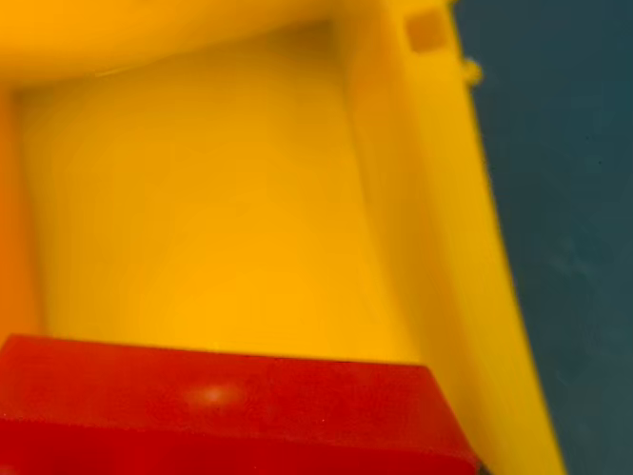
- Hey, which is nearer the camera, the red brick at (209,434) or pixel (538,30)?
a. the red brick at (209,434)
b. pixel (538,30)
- a.
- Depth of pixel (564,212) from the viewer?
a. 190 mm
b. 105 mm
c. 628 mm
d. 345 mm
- a.
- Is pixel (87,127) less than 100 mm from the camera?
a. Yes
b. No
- b.
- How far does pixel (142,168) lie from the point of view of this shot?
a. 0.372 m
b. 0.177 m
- b.
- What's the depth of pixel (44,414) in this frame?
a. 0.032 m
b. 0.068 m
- b.
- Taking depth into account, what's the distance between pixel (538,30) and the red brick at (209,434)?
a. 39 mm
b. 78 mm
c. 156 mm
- c.
